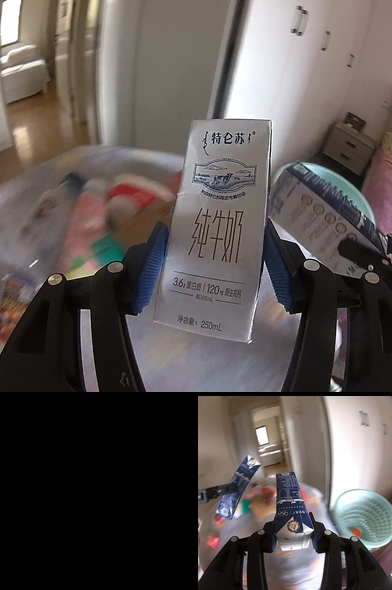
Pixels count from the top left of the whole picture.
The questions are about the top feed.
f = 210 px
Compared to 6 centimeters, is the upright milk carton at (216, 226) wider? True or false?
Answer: False.
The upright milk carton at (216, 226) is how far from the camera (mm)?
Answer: Depth: 107 millimeters.
